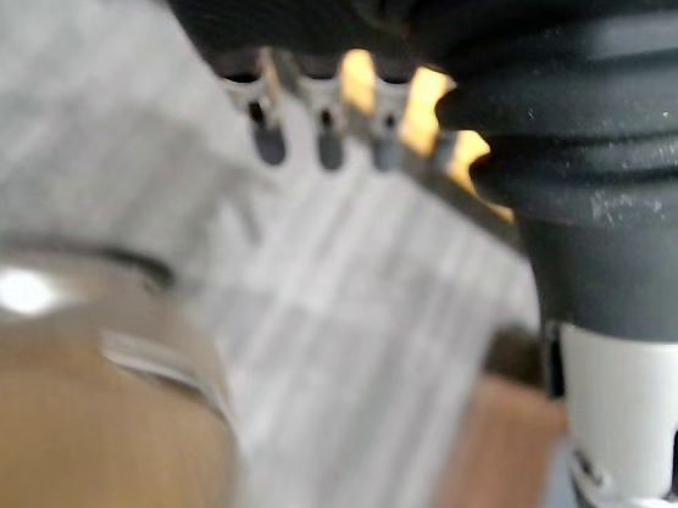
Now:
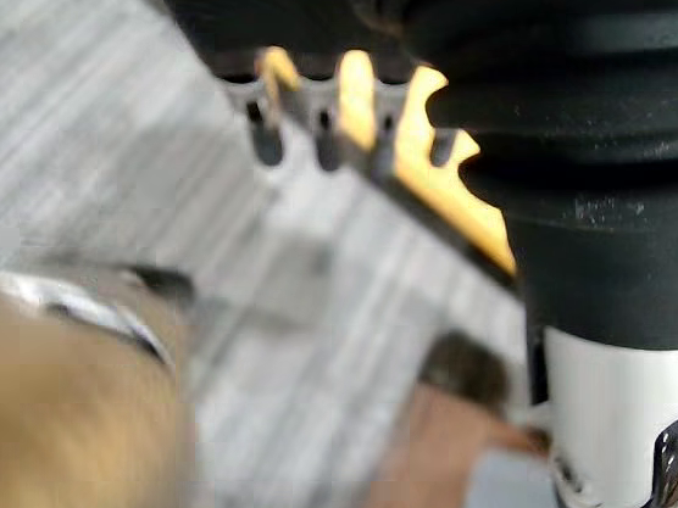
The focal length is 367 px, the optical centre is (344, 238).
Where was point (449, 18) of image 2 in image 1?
on the gripper
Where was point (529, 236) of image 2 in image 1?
on the gripper
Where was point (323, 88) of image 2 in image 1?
on the gripper
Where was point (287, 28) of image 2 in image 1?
on the gripper
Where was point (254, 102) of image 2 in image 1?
on the gripper
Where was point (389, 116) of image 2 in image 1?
on the gripper
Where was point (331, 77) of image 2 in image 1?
on the gripper
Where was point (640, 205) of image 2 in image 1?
on the gripper
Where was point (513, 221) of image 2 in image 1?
on the gripper
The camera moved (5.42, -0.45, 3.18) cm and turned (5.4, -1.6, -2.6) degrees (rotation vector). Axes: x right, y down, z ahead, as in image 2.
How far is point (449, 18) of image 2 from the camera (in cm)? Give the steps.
Same point in image 1: it moves with the camera, so can't triangulate
Estimated depth: about 5.8 cm
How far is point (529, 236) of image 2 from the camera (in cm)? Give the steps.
Same point in image 1: it moves with the camera, so can't triangulate
Estimated depth: about 6.8 cm
